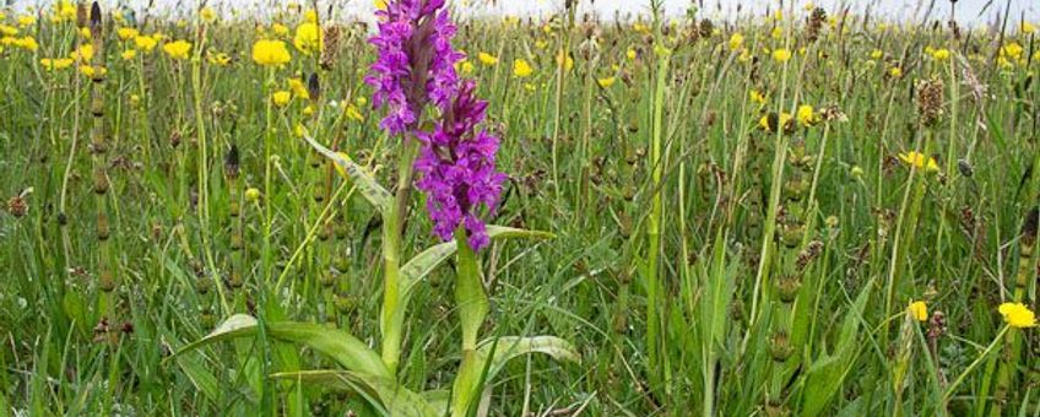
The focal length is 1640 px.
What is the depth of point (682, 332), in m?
0.854
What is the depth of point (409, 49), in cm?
71.9
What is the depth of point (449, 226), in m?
0.716
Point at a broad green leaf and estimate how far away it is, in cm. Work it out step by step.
Position in the image: (302, 336)
Edges: (184, 346), (378, 356)
Size in pixels = sqrt((378 - 184)**2 + (356 - 346)**2) = 194 px
Actual size ~ 8.5 cm
Distance = focal length * actual size / size in pixels = 1640 * 8.5 / 194 = 71.9 cm
